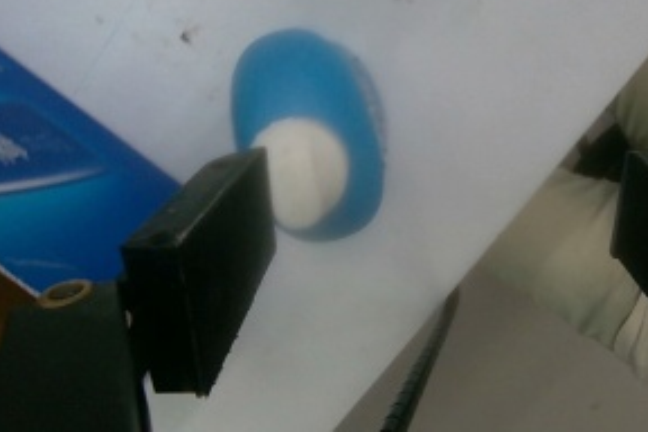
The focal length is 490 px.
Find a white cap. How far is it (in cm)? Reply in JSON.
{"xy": [307, 163], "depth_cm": 14.8}
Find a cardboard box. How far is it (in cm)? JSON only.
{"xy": [39, 190], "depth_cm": 23.6}
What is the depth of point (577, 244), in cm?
47.7
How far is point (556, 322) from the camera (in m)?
1.028
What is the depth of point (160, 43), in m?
0.328
